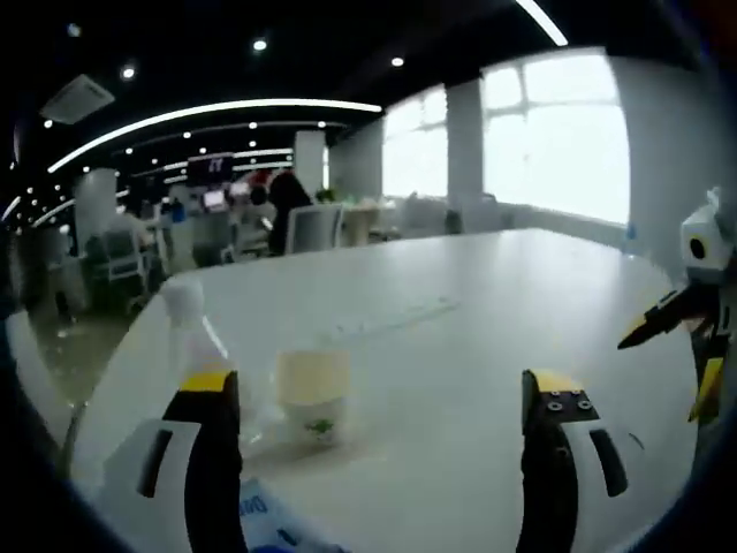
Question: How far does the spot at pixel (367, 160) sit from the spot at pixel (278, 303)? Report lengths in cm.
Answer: ~480.2 centimeters

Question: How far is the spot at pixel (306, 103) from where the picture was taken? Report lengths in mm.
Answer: ~3153 millimeters

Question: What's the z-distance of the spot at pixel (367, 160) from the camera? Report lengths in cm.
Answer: ~468.6 centimeters

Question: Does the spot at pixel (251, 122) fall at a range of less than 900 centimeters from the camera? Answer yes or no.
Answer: Yes

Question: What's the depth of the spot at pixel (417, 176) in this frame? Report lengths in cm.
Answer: ~354.8 centimeters

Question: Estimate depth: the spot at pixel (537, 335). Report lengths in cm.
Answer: ~34.5 centimeters

